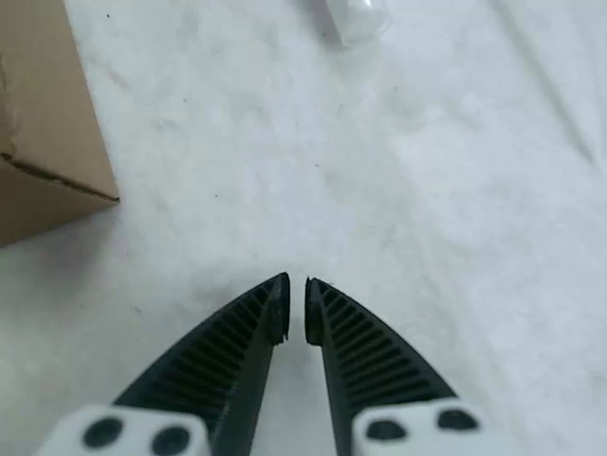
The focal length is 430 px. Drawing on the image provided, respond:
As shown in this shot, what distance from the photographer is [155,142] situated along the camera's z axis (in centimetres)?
19.3

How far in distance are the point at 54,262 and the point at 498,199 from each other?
0.642ft

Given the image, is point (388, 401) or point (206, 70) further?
point (206, 70)

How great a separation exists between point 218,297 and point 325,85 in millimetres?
106

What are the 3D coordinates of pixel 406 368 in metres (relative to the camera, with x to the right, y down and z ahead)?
(0.021, 0.031, 0.094)

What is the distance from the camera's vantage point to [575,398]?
181 millimetres

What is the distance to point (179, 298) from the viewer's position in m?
0.182

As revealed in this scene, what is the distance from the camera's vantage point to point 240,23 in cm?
20.1

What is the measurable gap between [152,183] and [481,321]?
15.6 centimetres

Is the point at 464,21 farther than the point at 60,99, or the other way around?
the point at 464,21

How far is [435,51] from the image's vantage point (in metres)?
0.202

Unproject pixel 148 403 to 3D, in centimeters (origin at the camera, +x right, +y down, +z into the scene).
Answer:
(-3.2, 3.5, 8.5)

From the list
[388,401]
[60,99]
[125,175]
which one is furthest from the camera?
[125,175]

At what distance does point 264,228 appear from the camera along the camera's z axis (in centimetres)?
18.7

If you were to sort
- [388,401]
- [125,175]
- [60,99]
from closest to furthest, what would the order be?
[388,401] → [60,99] → [125,175]

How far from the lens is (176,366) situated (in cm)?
9.6

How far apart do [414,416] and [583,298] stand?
14.9 centimetres

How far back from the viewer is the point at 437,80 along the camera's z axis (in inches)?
7.90

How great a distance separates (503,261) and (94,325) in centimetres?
17.7

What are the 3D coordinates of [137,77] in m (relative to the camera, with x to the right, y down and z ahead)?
(-0.080, -0.070, 0.198)

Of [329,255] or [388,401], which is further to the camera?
[329,255]

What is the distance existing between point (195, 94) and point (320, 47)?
0.200 ft

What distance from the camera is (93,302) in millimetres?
181
